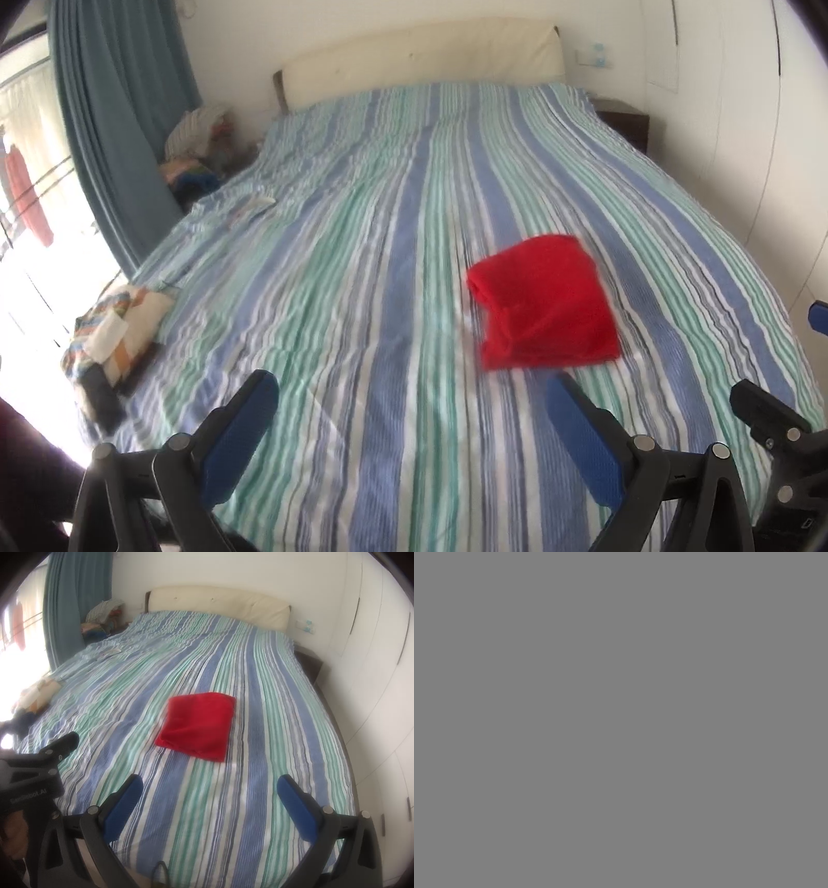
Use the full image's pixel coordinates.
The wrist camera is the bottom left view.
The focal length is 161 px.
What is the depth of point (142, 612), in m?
1.590
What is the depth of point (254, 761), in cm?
40.0
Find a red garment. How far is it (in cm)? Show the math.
Pixel: (197, 725)
Edges: (165, 716), (231, 730)
Size in pixels = √((231 - 165)² + (730 - 716)²) = 67 px
True size ≈ 17.9 cm
Distance from the camera = focal length · true size / size in pixels = 161 · 17.9 / 67 = 43.0 cm
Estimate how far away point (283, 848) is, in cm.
24.9
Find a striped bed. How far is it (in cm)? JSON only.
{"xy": [207, 823], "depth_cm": 29.0}
